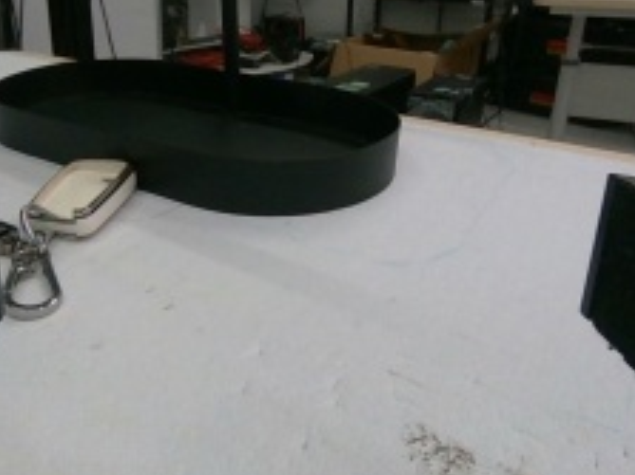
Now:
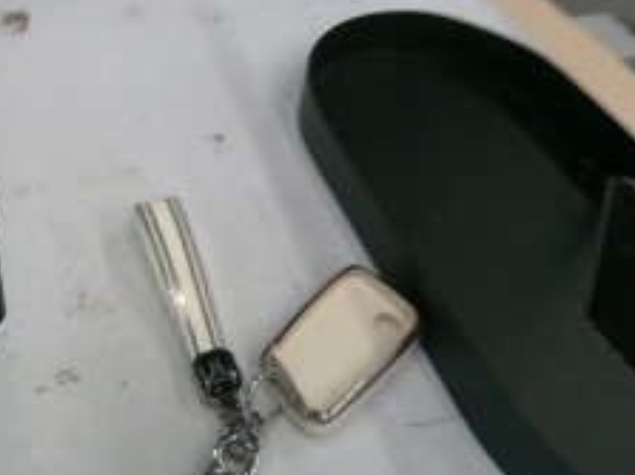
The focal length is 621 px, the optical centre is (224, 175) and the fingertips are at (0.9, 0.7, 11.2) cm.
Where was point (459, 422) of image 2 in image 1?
[183, 206]
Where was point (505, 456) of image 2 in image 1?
[220, 202]
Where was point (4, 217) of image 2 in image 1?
out of view
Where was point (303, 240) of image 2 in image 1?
[32, 181]
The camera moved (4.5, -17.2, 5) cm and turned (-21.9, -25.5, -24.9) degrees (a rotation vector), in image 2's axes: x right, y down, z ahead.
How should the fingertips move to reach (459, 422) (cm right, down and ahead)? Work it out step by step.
Same point in image 1: (183, 206)
Lens distortion: small
With the camera's turn undone = (183, 206) rotated by (21.9, 25.5, 24.9) degrees = (518, 1)
Shift in y = 1 - 422 = -421 px
Pixels from centre = 1 - 175 = -174 px
Depth = (focal length * move down - pixels from centre * move ahead) / shift = (621 * (-17.2) - (-174) * 5) / (-421) = (-10681.2 - (-870)) / (-421) = -9811.2 / (-421) = 23.3 cm
Right of the camera ~ 8.9 cm
Down from the camera ~ 9.4 cm
From the fingertips = (right, down, depth) - fingertips = (8.9, 9.4, 23.3) - (0.9, 0.7, 11.2) = (8.0, 8.7, 12.1) cm
Would the fingertips close on that exact spot? no
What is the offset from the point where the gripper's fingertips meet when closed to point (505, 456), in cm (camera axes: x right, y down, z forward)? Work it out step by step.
Same point in image 1: (220, 202)
Lens distortion: small
With the camera's turn undone = (220, 202) rotated by (21.9, 25.5, 24.9) degrees = (563, 13)
Shift in y = 13 - 456 = -443 px
Pixels from centre = 13 - 175 = -162 px
Depth = (focal length * move down - pixels from centre * move ahead) / shift = (621 * (-17.2) - (-162) * 5) / (-443) = (-10681.2 - (-810)) / (-443) = -9871.2 / (-443) = 22.3 cm
Right of the camera ~ 10.2 cm
Down from the camera ~ 10.2 cm
From the fingertips = (right, down, depth) - fingertips = (10.2, 10.2, 22.3) - (0.9, 0.7, 11.2) = (9.3, 9.5, 11.1) cm
Would the fingertips close on that exact spot? no
